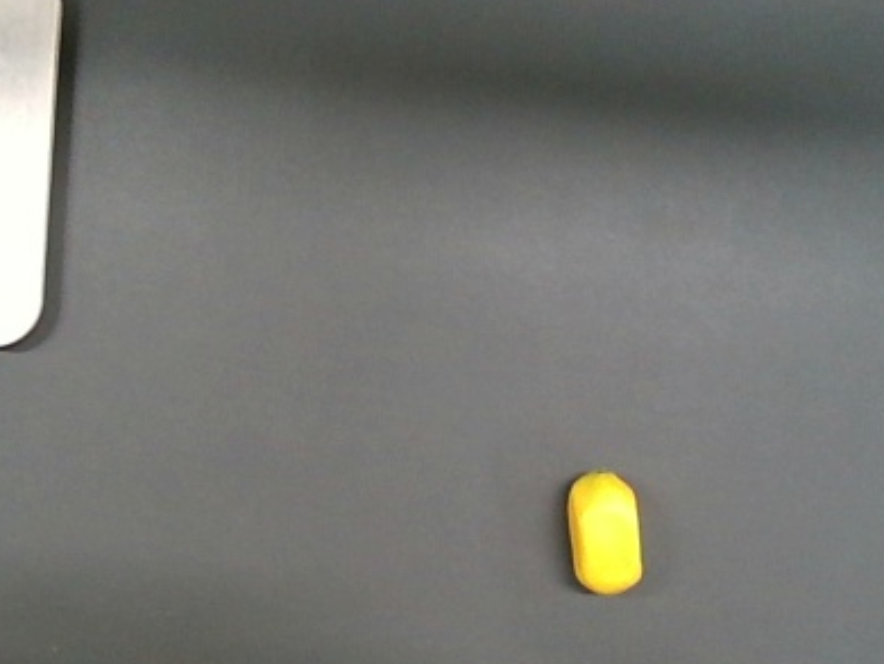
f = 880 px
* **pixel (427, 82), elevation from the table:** 0 centimetres
